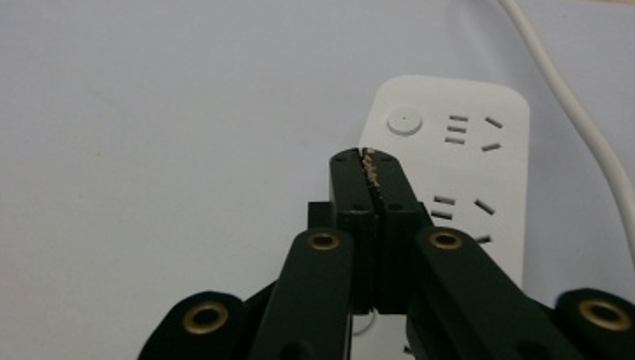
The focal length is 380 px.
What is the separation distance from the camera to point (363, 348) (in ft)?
0.388

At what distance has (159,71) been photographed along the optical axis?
0.882 feet

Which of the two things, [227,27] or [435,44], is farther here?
[227,27]

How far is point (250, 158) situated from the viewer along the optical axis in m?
0.209

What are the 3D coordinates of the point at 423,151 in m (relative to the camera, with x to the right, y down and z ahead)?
(0.043, -0.012, 0.156)

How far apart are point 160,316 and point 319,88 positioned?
150 millimetres

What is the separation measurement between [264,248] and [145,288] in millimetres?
56

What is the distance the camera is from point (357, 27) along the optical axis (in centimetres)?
26.4

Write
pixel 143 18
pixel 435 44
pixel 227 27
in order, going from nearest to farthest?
pixel 435 44, pixel 227 27, pixel 143 18

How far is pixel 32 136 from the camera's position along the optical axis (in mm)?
248

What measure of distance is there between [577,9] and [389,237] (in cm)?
25.4

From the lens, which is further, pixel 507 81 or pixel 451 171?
pixel 507 81

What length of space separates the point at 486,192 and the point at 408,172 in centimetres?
3.0

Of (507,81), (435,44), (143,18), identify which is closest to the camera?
(507,81)

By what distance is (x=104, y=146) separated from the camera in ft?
0.761

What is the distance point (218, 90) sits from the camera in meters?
0.246

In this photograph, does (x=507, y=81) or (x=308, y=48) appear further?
(x=308, y=48)

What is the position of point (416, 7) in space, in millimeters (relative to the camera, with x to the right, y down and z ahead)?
(70, -123, 268)

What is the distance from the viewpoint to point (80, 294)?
0.177m

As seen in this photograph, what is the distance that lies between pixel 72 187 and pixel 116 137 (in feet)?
0.124

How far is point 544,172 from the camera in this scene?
0.177 m

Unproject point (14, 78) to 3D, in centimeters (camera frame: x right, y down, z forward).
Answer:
(-22.8, -7.7, 29.1)
